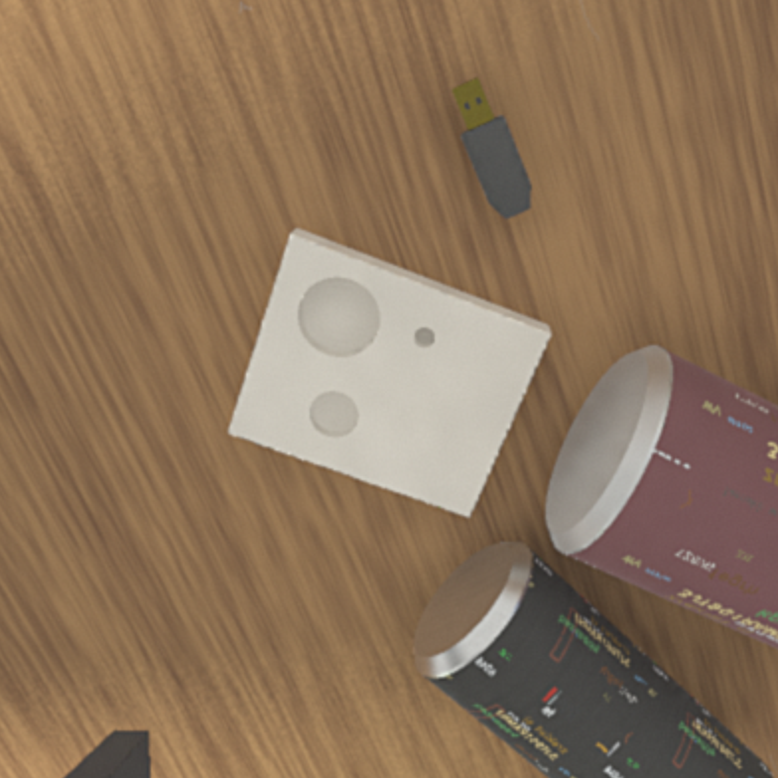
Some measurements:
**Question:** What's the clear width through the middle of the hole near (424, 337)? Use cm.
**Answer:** ~0.7 centimeters

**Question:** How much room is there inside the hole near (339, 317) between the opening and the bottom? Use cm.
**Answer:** ~0.6 centimeters

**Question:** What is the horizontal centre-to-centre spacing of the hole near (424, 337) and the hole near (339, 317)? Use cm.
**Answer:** ~2.6 centimeters

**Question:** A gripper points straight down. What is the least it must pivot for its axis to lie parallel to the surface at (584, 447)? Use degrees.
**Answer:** ~0°

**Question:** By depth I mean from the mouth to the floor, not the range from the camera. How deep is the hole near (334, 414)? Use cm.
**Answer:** ~0.4 centimeters

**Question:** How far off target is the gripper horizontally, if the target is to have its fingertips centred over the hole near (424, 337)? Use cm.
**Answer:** ~2.4 centimeters

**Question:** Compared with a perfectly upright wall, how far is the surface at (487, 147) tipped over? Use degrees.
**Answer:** ~88°

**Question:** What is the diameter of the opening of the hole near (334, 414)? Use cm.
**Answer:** ~1.6 centimeters

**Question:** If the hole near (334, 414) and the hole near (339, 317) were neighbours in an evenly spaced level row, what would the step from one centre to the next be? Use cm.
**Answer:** ~3.2 centimeters

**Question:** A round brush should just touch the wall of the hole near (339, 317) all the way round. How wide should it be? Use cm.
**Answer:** ~2.5 centimeters

